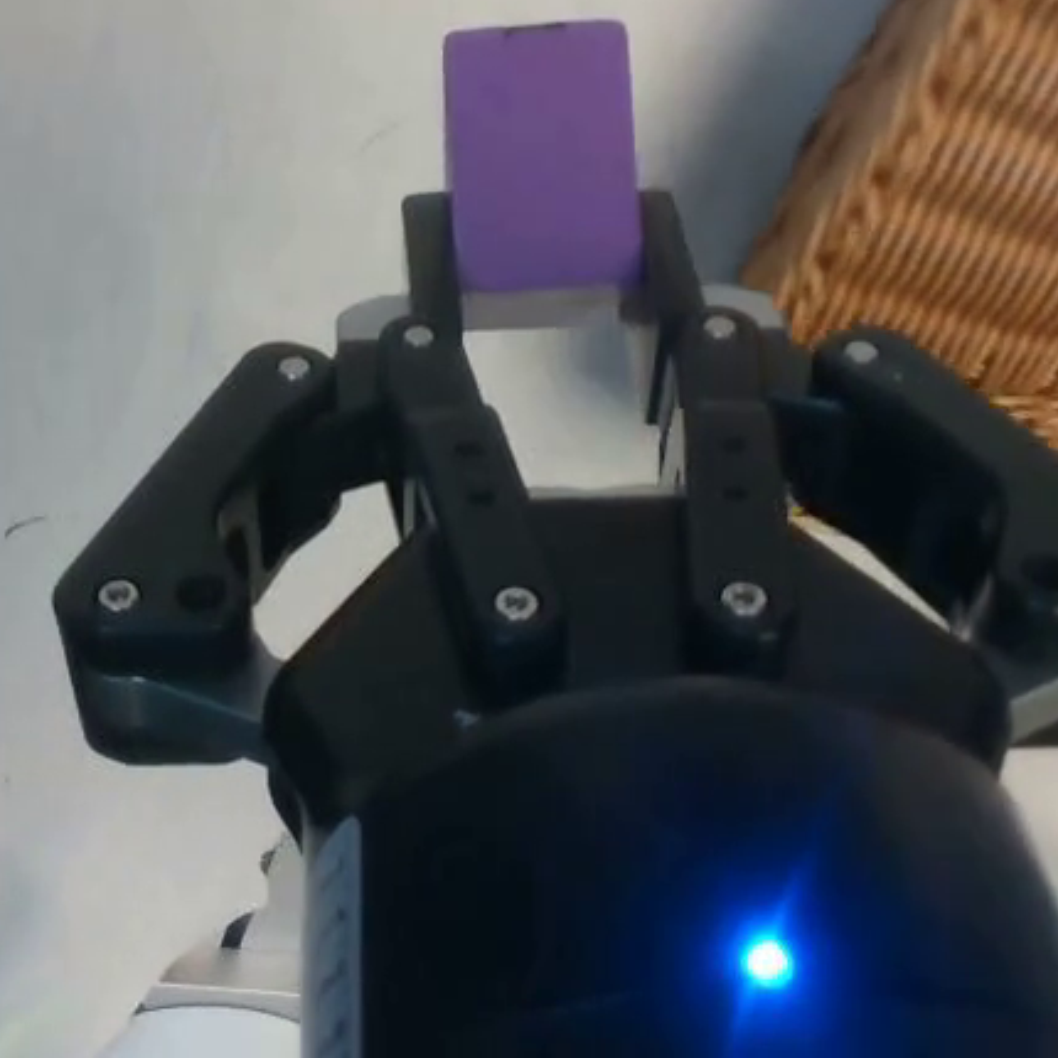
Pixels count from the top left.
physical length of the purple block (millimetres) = 36
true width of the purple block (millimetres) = 25
